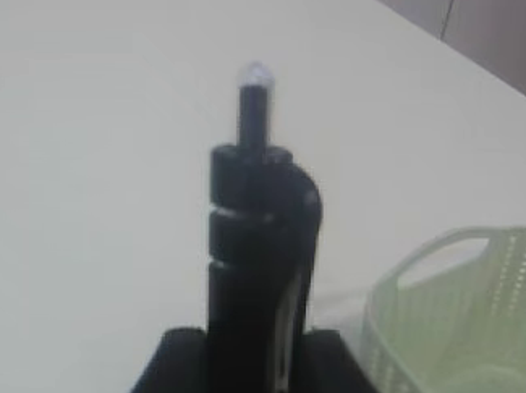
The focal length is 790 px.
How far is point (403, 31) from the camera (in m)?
0.844
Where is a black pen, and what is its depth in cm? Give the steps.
Location: (253, 287)
Edge pixels: (207, 329), (301, 331)
Size in pixels = √((301 - 207)² + (331 - 329)²) = 94 px
Physical size ≈ 1.3 cm
Distance from the camera = focal length × physical size / size in pixels = 790 × 1.3 / 94 = 10.9 cm
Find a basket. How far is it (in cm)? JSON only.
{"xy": [479, 304], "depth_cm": 45.1}
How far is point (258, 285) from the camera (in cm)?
10.8
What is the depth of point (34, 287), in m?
0.487
